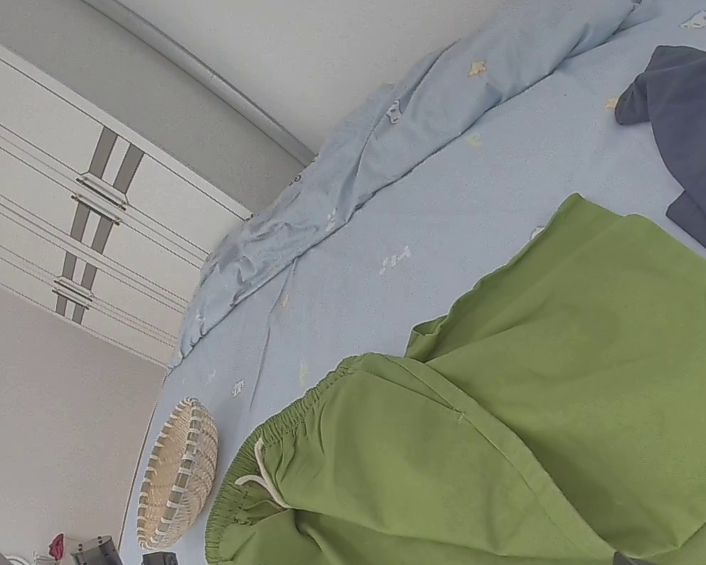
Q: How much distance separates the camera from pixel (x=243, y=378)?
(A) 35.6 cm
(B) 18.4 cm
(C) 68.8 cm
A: (C) 68.8 cm
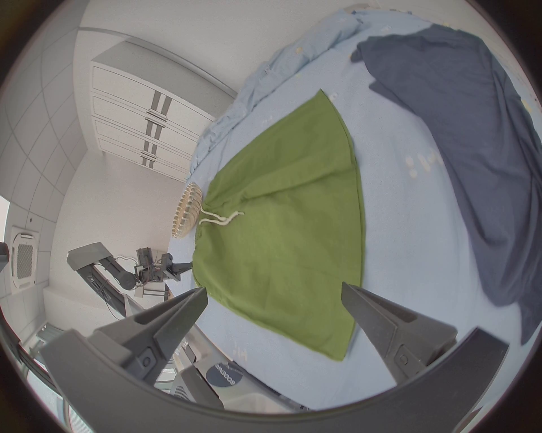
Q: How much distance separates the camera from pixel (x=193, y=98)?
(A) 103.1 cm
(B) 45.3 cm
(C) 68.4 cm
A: (A) 103.1 cm
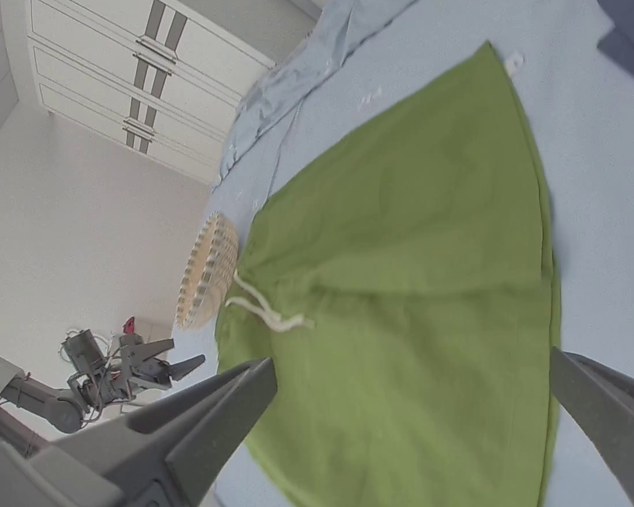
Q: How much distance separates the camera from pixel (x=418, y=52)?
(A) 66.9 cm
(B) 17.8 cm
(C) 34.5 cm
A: (C) 34.5 cm
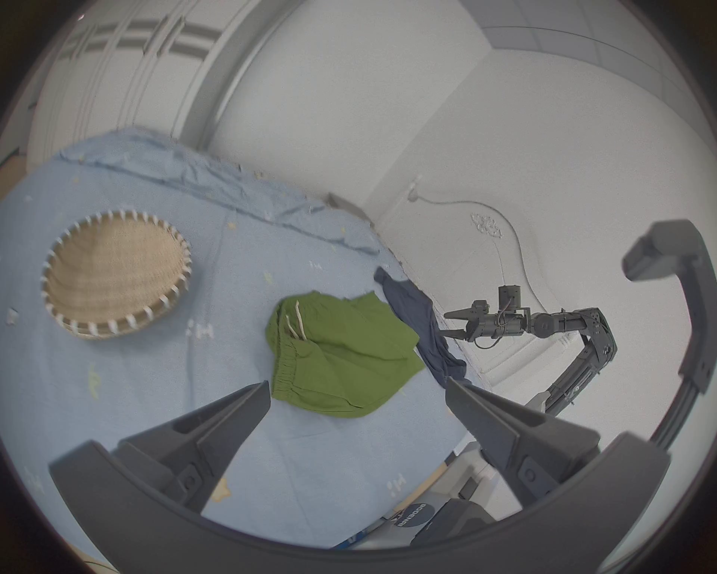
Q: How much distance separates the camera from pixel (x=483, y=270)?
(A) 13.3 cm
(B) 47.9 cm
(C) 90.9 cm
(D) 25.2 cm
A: (C) 90.9 cm
